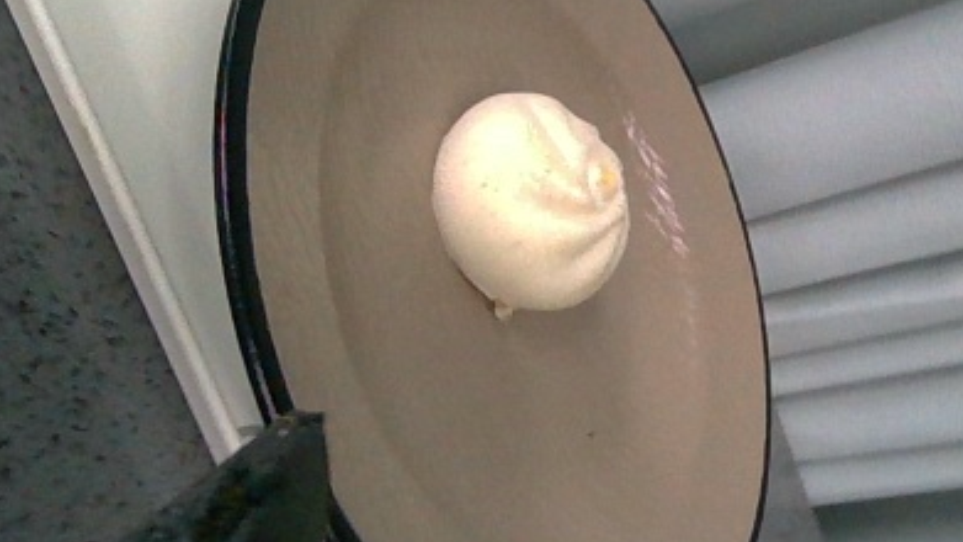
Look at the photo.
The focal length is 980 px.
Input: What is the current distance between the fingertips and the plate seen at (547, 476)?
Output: 16.4 cm
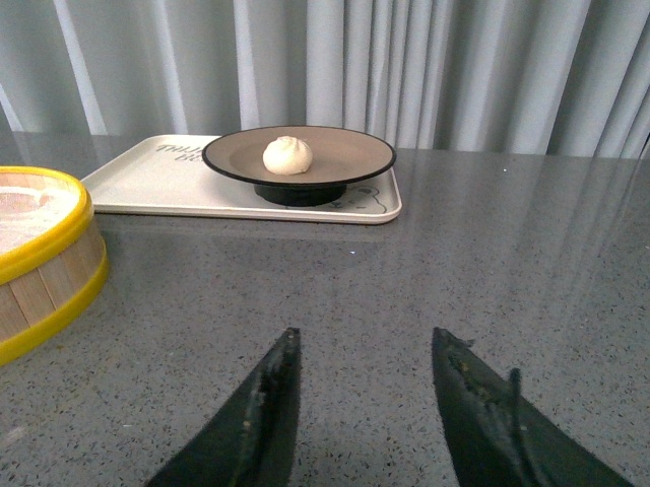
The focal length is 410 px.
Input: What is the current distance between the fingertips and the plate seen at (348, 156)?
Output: 44.9 cm
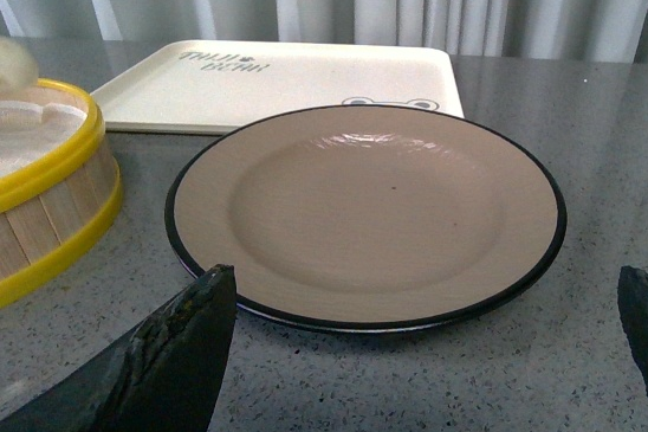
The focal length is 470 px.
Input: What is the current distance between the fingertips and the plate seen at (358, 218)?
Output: 20.1 cm
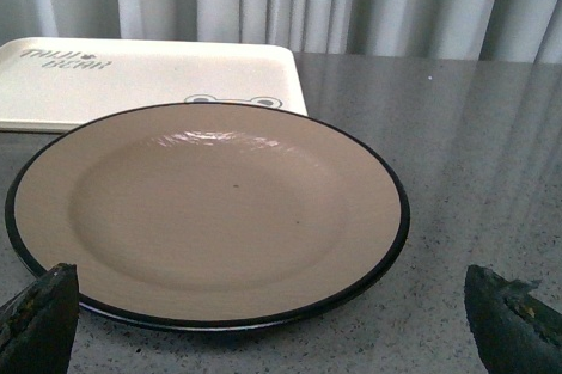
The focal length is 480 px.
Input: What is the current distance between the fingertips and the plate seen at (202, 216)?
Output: 20.1 cm
